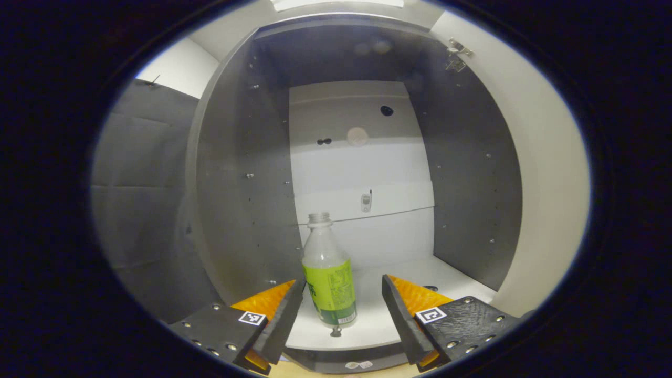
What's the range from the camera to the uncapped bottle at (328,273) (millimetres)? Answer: 182 mm
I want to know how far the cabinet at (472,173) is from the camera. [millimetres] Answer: 246 mm
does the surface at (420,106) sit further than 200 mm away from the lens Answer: Yes
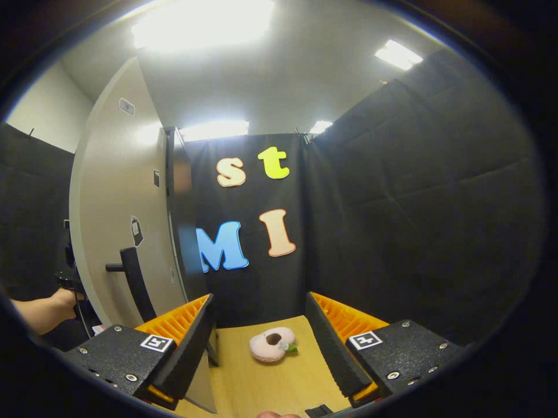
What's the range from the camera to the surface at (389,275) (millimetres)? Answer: 634 mm
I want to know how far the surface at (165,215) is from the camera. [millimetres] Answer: 407 mm
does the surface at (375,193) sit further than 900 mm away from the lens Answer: No
